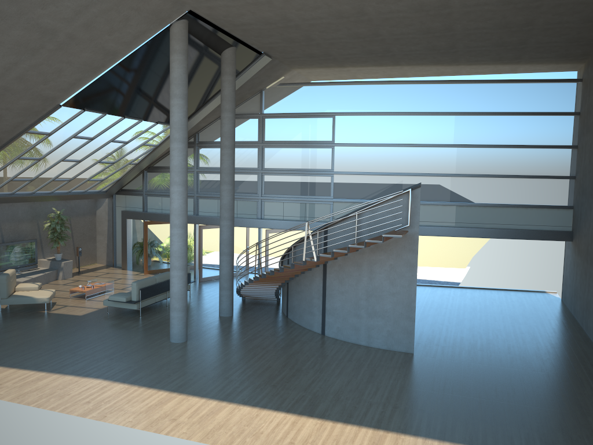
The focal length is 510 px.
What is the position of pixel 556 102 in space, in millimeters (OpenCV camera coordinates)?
(7691, -3533, 15174)

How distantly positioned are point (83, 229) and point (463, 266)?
1587 cm

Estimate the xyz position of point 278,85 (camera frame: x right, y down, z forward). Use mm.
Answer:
(-574, -4455, 16704)

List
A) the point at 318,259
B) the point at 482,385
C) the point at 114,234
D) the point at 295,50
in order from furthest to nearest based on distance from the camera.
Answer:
1. the point at 114,234
2. the point at 295,50
3. the point at 318,259
4. the point at 482,385

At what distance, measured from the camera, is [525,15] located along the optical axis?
10.6m

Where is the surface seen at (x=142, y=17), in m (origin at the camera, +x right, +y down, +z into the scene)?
(-3.03, -4.04, 10.11)

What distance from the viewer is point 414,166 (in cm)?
1596

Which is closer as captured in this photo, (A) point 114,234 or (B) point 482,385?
(B) point 482,385

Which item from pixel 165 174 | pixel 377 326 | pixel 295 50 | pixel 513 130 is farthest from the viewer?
pixel 165 174

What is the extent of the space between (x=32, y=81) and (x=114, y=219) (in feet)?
34.0

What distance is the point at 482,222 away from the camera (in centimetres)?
1578

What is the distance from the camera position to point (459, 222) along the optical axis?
52.1ft

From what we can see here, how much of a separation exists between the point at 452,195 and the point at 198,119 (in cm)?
836

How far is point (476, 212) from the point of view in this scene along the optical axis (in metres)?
15.8

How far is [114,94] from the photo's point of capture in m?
12.5

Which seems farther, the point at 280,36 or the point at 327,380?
the point at 280,36

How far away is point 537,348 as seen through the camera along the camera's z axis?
11485mm

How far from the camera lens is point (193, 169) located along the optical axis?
1812 centimetres

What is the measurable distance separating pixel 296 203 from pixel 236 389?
874cm

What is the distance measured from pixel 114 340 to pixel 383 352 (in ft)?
19.4

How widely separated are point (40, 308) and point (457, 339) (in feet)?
35.8

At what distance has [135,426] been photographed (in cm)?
756
